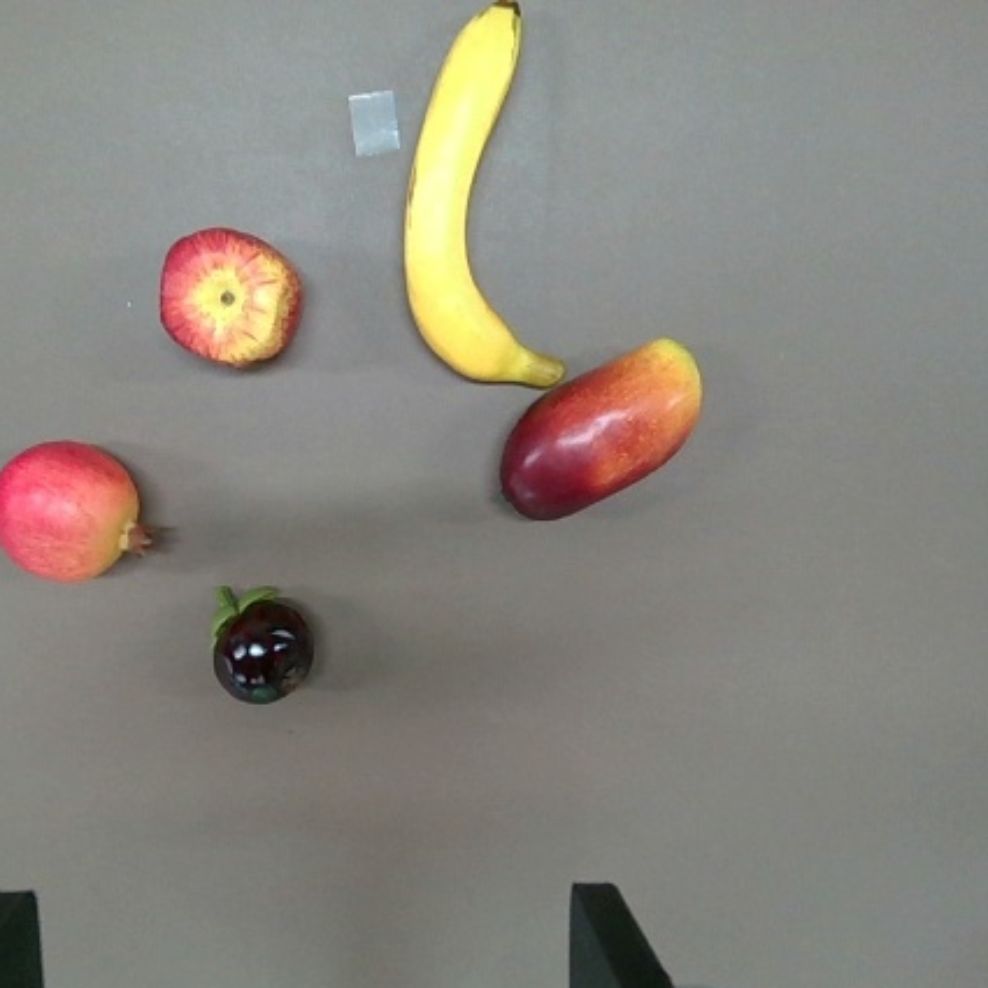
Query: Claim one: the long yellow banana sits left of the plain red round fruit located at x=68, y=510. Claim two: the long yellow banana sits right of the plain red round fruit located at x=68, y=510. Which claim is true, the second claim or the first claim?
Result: the second claim
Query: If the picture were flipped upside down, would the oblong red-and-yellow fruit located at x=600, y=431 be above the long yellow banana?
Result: yes
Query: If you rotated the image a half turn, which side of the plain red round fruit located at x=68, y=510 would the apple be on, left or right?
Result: left
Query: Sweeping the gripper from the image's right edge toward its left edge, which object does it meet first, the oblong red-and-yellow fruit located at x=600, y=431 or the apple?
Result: the oblong red-and-yellow fruit
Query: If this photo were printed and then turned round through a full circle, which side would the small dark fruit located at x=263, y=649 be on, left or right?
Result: left
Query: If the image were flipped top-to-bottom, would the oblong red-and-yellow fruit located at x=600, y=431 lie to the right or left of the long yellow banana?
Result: right
